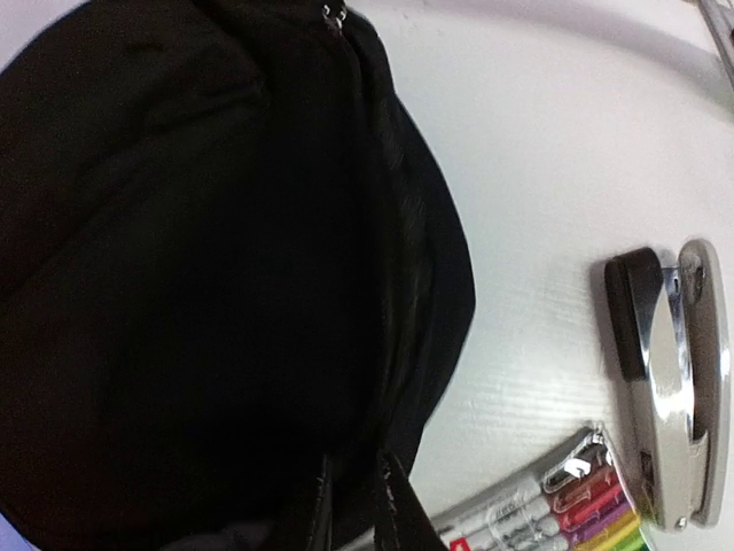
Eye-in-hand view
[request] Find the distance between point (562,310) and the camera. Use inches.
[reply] Around 7.1 inches
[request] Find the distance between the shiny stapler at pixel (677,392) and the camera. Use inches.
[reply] Around 5.3 inches
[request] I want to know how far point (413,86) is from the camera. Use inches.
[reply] Around 9.3 inches
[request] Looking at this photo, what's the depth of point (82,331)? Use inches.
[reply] Around 6.9 inches
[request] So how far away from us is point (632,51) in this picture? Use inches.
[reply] Around 8.9 inches
